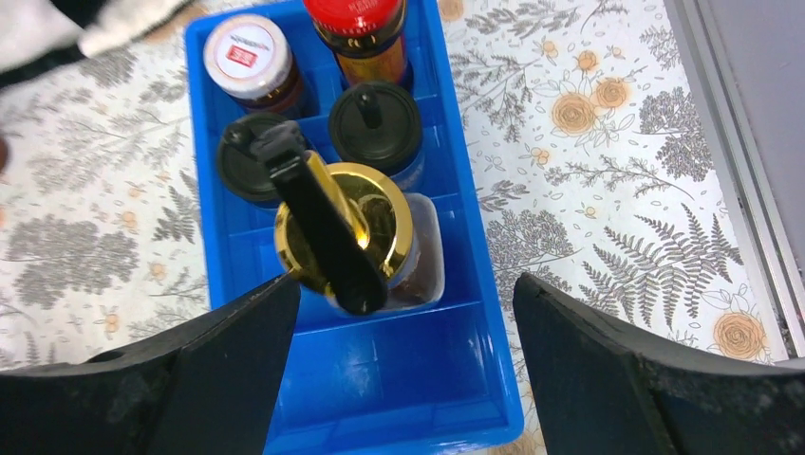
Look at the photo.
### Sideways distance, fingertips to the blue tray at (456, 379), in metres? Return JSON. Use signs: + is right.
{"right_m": 0.042}

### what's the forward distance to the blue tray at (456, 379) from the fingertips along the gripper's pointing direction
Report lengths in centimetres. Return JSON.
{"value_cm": 4.4}

